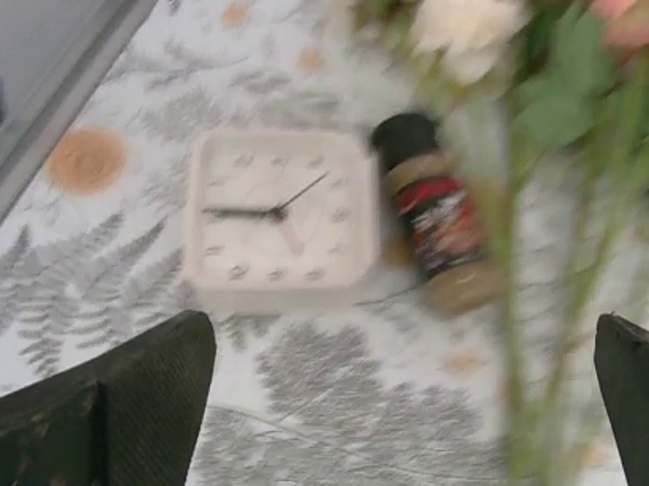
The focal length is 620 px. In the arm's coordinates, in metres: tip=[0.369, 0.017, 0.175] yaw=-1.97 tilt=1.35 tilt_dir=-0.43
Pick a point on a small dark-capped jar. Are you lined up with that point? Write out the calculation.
Small dark-capped jar: pixel (435, 216)
Where the gripper would land if it went straight down: (348, 444)
Error right in the image: about 0.034 m
Error up in the image: about 0.102 m
Image right, in the arm's axes = (cos(yaw), sin(yaw)) = (cos(-1.97), sin(-1.97)) = (-0.389, -0.921)
Image up, in the arm's axes = (-sin(yaw), cos(yaw)) = (0.921, -0.389)
Move = error right * image right + error up * image up = 0.034 * (-0.389, -0.921) + 0.102 * (0.921, -0.389) = (0.081, -0.071) m
Target = tip + move = (0.369, 0.017) + (0.081, -0.071) = (0.450, -0.054) m
Length of the move = sqrt(0.081^2 + (-0.071)^2) = 0.108 m
Lined up (within 0.02 m)? 0.108 >= 0.02, so no
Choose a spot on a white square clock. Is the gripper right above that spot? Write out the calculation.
White square clock: pixel (280, 220)
Where the gripper would land if it went straight down: (348, 444)
Error right in the image: about -0.041 m
Error up in the image: about 0.097 m
Image right, in the arm's axes = (cos(yaw), sin(yaw)) = (cos(-1.97), sin(-1.97)) = (-0.389, -0.921)
Image up, in the arm's axes = (-sin(yaw), cos(yaw)) = (0.921, -0.389)
Move = error right * image right + error up * image up = -0.041 * (-0.389, -0.921) + 0.097 * (0.921, -0.389) = (0.105, 0.000) m
Target = tip + move = (0.369, 0.017) + (0.105, 0.000) = (0.474, 0.017) m
Length of the move = sqrt(0.105^2 + 0.000^2) = 0.105 m
Lined up (within 0.02 m)? 0.105 >= 0.02, so no
